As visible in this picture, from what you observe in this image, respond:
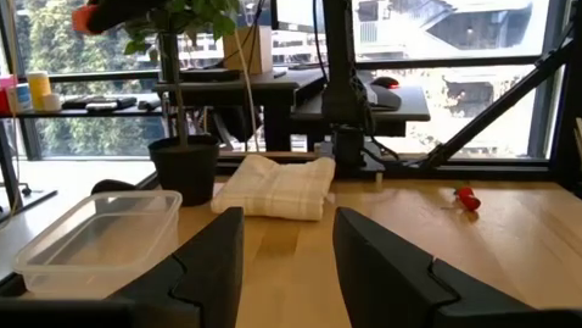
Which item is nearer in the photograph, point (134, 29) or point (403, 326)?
point (403, 326)

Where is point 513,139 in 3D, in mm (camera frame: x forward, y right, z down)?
(2766, 1479, -165)

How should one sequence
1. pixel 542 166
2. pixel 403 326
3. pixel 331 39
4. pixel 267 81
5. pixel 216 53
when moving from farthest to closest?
1. pixel 216 53
2. pixel 267 81
3. pixel 542 166
4. pixel 331 39
5. pixel 403 326

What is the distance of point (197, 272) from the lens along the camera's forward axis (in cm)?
6.7

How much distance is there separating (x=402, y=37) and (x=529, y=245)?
295.8 centimetres

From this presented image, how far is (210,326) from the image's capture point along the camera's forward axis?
2.48 inches

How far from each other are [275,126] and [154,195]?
0.646m

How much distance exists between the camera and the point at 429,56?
3.217 meters

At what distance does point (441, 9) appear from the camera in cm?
310.9

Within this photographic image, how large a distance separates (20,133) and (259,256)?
12.533 ft

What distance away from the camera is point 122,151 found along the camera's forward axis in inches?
132.34

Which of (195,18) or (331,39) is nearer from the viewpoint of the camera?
(195,18)

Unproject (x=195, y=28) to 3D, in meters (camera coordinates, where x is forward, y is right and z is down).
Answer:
(0.602, -0.151, -0.212)

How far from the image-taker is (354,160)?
0.768 m

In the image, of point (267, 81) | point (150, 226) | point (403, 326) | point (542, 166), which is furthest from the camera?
point (267, 81)

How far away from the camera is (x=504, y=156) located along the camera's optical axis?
31.70 inches

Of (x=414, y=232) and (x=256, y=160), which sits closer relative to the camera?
(x=414, y=232)

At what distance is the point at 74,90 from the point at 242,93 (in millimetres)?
2883

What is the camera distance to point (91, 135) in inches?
131.57

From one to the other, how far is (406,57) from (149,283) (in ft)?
11.246

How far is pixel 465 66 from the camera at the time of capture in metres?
3.206

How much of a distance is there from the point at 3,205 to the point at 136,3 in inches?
125.35

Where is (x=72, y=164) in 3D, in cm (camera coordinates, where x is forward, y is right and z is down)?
(345.5, -201.8, 0.1)
